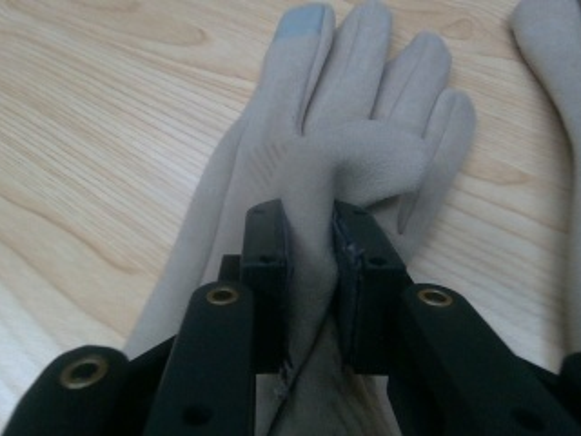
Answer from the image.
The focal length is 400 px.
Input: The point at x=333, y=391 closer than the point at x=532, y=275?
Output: Yes
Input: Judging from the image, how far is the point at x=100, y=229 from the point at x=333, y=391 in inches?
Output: About 3.5 inches
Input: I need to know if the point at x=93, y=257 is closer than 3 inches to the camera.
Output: No
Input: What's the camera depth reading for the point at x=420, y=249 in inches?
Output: About 4.2 inches
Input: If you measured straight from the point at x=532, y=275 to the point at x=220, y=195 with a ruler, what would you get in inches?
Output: About 3.6 inches
